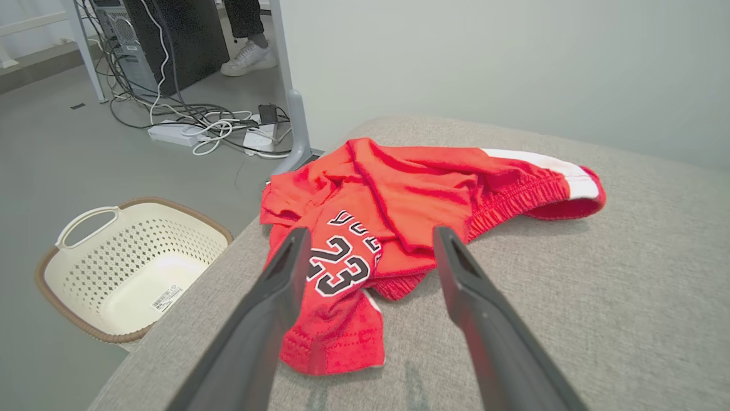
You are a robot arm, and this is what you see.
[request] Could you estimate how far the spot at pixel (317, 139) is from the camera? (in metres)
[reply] Roughly 0.869 metres
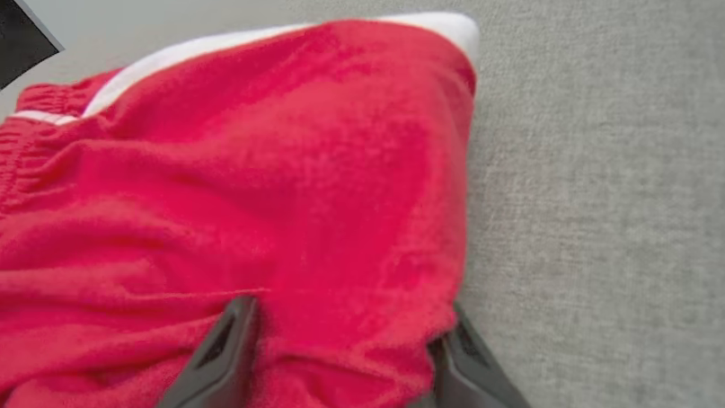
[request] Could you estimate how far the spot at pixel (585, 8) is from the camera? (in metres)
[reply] Roughly 0.149 metres
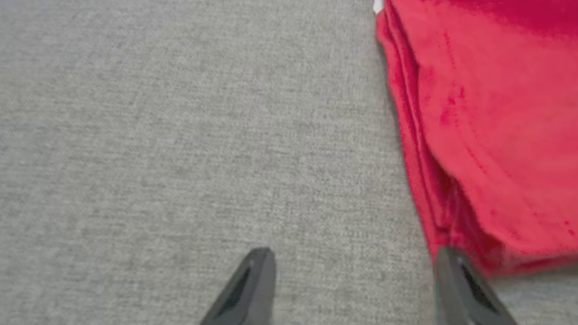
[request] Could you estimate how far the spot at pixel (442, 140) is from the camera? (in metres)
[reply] Roughly 0.116 metres
